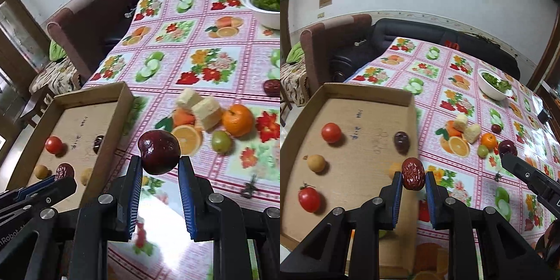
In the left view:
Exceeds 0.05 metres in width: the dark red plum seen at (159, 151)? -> no
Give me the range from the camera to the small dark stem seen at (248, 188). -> ~0.168 metres
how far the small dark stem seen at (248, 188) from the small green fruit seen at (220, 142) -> ~0.058 metres
